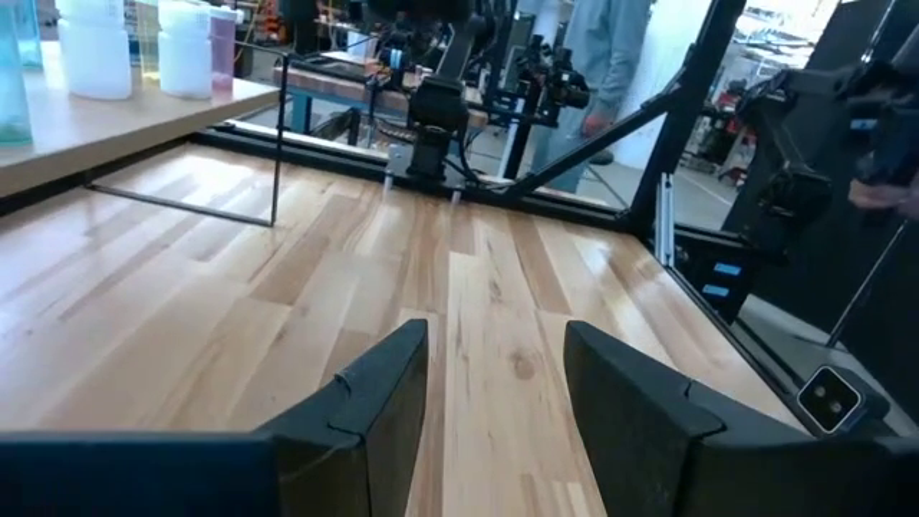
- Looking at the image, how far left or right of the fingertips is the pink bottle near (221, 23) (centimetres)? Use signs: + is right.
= -20.3
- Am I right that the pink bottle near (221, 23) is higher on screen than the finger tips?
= yes
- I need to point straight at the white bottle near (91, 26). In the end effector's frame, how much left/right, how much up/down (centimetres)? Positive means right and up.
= [-23.2, 9.4]
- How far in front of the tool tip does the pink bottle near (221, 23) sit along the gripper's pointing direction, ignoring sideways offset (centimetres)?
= 31.3
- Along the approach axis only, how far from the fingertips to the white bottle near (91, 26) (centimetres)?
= 20.8
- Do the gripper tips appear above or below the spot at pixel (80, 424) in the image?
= above
